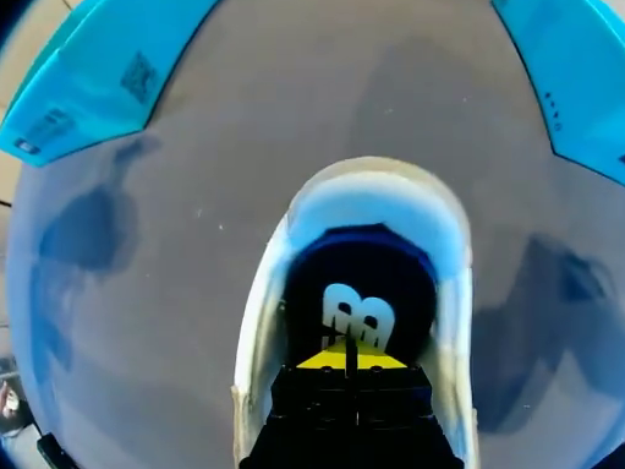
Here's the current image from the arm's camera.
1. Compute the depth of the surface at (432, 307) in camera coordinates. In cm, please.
I'd say 7.7 centimeters.
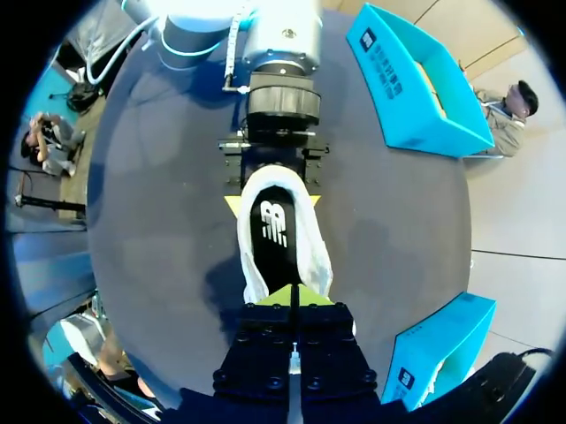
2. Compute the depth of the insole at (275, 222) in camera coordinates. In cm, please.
I'd say 23.3 centimeters.
